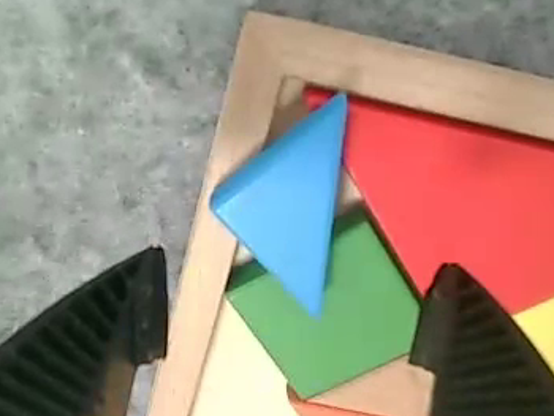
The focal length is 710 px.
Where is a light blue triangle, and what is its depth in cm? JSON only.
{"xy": [290, 196], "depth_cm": 14.3}
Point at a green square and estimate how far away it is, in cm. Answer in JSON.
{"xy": [350, 328], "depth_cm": 16.1}
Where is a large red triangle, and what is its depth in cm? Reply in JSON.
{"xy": [493, 200], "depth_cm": 14.8}
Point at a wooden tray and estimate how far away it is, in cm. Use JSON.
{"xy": [255, 98], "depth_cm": 14.3}
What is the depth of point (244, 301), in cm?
15.9
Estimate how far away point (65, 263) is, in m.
0.17
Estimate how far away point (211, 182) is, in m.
0.15
